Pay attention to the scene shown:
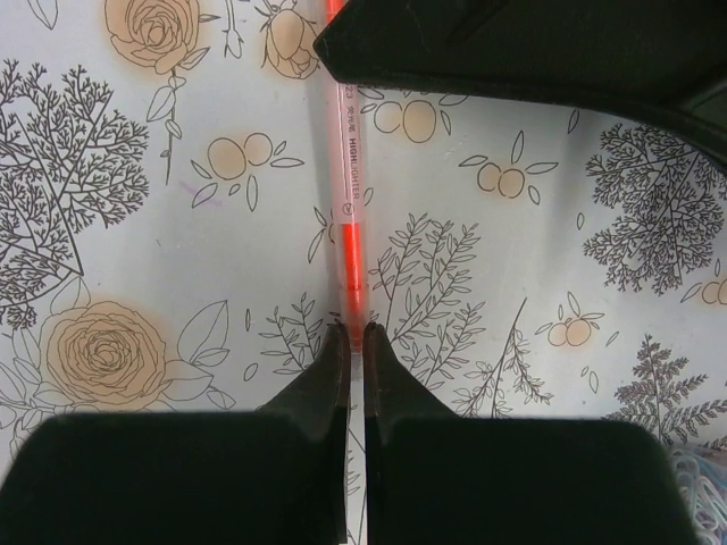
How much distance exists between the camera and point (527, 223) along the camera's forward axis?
0.151 meters

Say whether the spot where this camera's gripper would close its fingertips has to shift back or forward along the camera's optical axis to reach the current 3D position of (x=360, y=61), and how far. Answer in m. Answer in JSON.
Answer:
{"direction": "back", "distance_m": 0.037}

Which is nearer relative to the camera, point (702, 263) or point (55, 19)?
point (55, 19)

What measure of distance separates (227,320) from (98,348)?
0.144 ft

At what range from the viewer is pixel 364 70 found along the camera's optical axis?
112 millimetres

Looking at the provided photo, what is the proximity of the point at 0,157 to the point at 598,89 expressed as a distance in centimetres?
16.1

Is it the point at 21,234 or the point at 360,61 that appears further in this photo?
the point at 21,234

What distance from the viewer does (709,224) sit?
6.18 inches

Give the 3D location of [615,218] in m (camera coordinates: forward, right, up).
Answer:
(0.153, 0.087, 0.020)

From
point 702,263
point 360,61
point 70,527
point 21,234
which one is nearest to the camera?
point 70,527

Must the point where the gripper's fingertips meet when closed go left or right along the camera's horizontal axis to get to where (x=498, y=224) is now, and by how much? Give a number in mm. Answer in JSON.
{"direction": "right", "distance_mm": 46}

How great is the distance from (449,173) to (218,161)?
73 mm

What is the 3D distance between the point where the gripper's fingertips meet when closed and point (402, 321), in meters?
0.016

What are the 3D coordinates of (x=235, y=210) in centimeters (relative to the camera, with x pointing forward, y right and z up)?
(14.1, -4.1, 2.1)

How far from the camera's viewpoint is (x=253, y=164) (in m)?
0.138

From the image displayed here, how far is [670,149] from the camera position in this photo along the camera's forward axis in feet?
0.490

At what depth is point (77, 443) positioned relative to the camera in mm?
33

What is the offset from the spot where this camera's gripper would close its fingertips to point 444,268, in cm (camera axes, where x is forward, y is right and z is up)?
(0.3, 2.9, 2.2)

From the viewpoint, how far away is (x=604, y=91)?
0.091 meters

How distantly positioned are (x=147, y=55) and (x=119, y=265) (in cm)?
6.4

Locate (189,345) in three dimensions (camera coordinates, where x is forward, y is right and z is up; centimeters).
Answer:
(15.0, -5.9, -2.3)

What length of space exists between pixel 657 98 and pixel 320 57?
0.079 metres

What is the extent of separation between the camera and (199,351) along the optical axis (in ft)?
0.494

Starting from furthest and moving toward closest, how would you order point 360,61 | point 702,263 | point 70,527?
point 702,263, point 360,61, point 70,527

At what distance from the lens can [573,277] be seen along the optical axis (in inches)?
6.18

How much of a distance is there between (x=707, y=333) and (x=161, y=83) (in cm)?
20.9

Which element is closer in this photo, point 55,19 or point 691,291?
point 55,19
